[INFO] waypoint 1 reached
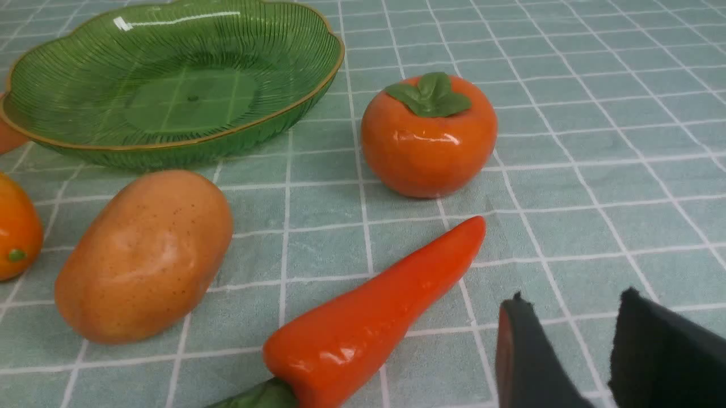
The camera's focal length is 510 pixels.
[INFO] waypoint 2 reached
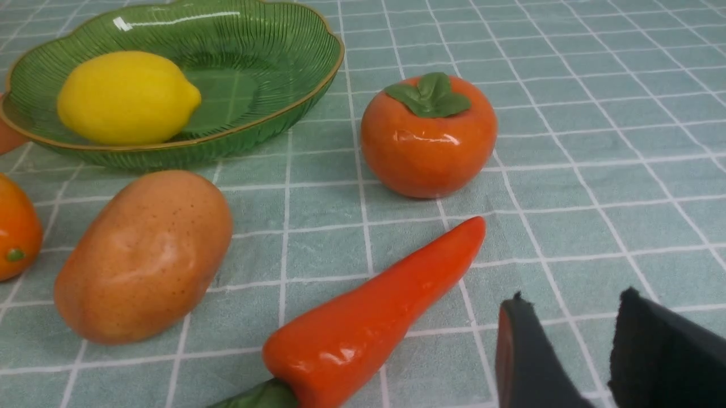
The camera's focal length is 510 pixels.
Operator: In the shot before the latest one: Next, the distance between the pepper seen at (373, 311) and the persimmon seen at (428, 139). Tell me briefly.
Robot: ~10.6 cm
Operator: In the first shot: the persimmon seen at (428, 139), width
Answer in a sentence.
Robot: I'd say 8.4 cm.
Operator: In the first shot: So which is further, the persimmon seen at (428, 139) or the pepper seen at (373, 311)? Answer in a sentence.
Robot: That's the persimmon.
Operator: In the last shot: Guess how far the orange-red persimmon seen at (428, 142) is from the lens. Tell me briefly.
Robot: Looks like 28.7 cm.
